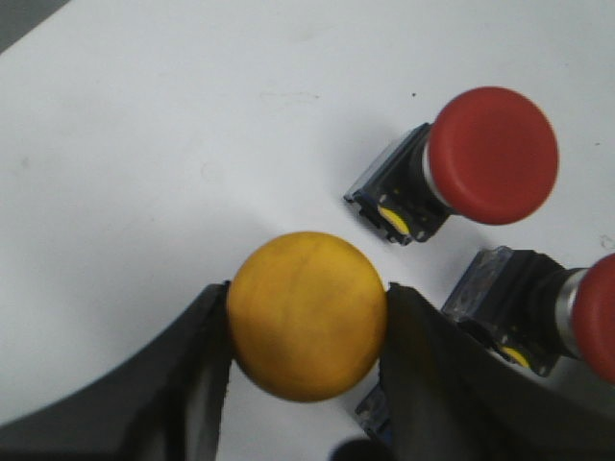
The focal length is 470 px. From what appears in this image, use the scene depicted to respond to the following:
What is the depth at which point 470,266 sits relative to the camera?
20.5 centimetres

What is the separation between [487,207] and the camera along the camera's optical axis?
0.415 feet

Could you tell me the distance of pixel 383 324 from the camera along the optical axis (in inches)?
4.65

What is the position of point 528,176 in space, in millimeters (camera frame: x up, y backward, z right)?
(9, -130, 60)

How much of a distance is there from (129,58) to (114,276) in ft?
0.273

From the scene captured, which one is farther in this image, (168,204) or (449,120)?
(168,204)

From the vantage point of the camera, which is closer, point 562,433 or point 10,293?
point 562,433

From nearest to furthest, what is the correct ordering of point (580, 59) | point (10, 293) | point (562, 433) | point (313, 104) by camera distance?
point (562, 433), point (10, 293), point (313, 104), point (580, 59)

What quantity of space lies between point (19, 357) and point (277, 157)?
0.117 m

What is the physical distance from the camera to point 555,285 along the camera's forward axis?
0.148 metres

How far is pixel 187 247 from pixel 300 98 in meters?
0.076

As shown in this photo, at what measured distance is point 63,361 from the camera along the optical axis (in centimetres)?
16.7

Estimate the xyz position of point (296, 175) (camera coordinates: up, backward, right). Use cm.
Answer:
(1.4, -19.3, -0.5)

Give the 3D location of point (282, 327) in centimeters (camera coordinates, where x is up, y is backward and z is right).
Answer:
(-2.8, -11.1, -0.6)

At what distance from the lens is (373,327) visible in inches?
4.52

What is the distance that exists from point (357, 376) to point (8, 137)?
14.7 centimetres

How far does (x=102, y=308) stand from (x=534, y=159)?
0.496ft

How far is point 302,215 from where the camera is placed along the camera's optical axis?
19.2 cm

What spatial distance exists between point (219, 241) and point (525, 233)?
0.136 m

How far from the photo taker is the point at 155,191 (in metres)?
0.180

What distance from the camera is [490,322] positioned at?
16.8 centimetres

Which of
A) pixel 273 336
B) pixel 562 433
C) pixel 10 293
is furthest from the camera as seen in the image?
pixel 10 293
